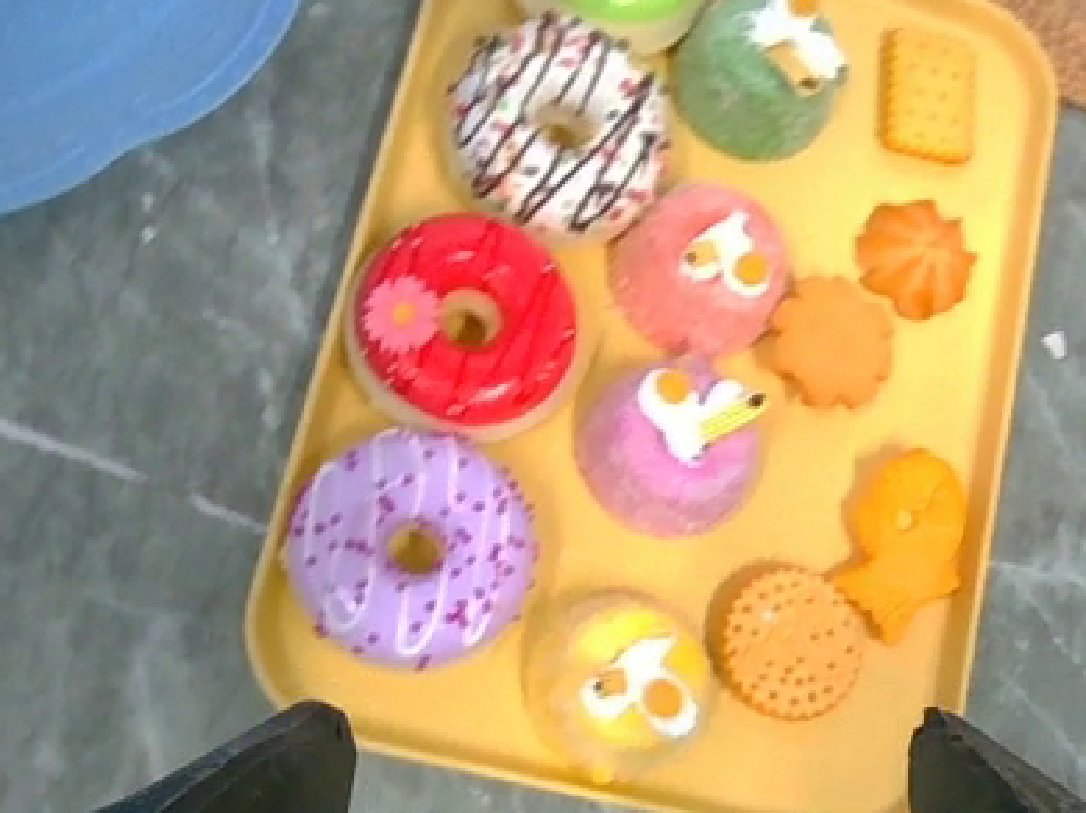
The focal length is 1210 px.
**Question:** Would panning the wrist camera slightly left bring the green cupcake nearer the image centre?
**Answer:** no

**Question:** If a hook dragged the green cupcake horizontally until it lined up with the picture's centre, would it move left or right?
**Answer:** left

